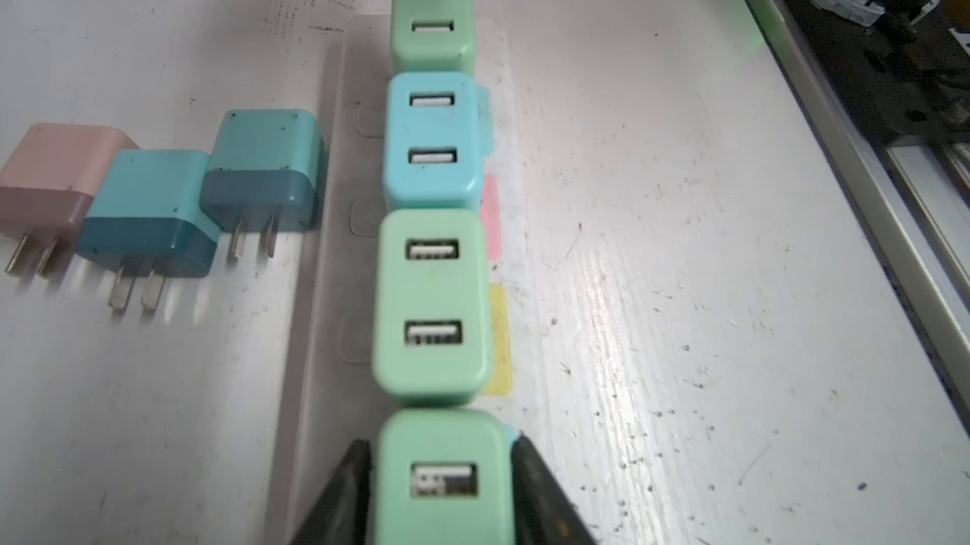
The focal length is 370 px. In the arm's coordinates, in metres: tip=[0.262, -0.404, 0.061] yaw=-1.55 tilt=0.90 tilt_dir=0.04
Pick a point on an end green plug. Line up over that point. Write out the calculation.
End green plug: at (442, 525)
Going straight down, the gripper lands at: (435, 455)
Gap right in the picture ~ 0.002 m
Gap up in the picture ~ -0.008 m
Picture right, in the arm's axes = (cos(yaw), sin(yaw)) = (cos(-1.55), sin(-1.55)) = (0.021, -1.000)
Picture up, in the arm's axes = (-sin(yaw), cos(yaw)) = (1.000, 0.021)
Move = gap right * picture right + gap up * picture up = 0.002 * (0.021, -1.000) + (-0.008) * (1.000, 0.021) = (-0.008, -0.002) m
New position = tip + move = (0.262, -0.404) + (-0.008, -0.002) = (0.254, -0.406) m
Length of the move = sqrt((-0.008)**2 + (-0.002)**2) = 0.008 m
Lined up before moving (within 0.02 m)? 0.008 < 0.02, so yes
